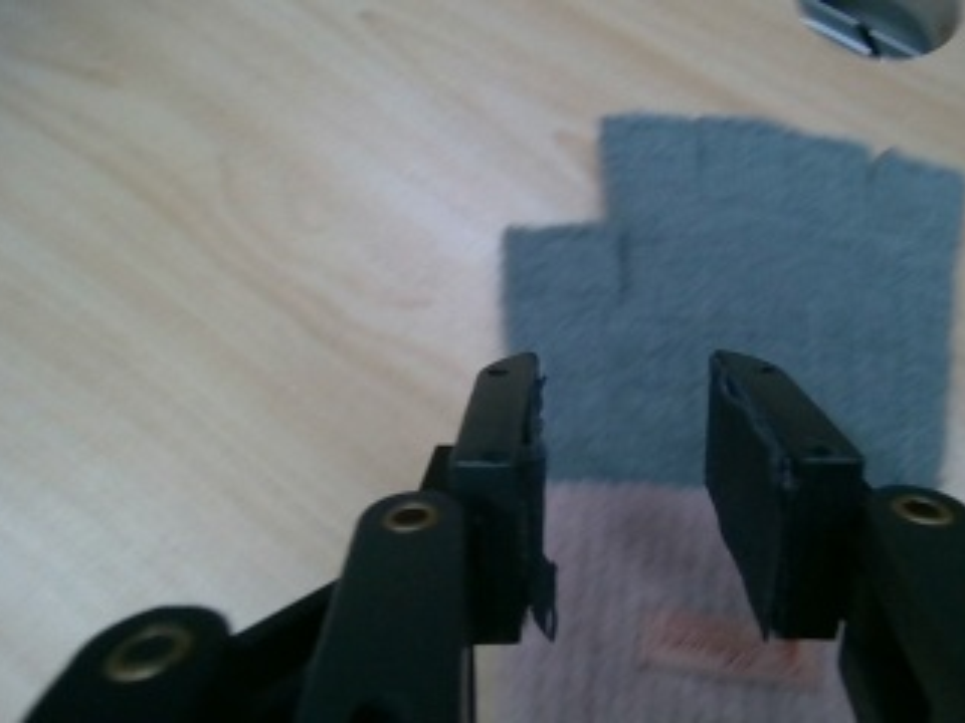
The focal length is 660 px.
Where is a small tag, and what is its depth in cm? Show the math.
Position in the image: (695, 643)
Edge pixels: (641, 635), (822, 663)
Span in the image = sqrt((822 - 641)^2 + (663 - 635)^2) = 183 px
Physical span ≈ 3.8 cm
Depth = focal length * physical span / span in the image = 660 * 3.8 / 183 = 13.7 cm
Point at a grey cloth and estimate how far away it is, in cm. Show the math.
Position in the image: (770, 248)
Edge pixels: (506, 293), (952, 310)
Span in the image = sqrt((952 - 506)^2 + (310 - 293)^2) = 446 px
Physical span ≈ 11.7 cm
Depth = focal length * physical span / span in the image = 660 * 11.7 / 446 = 17.3 cm
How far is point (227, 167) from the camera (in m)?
0.185
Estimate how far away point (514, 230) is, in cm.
17.7
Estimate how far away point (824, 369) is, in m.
0.168
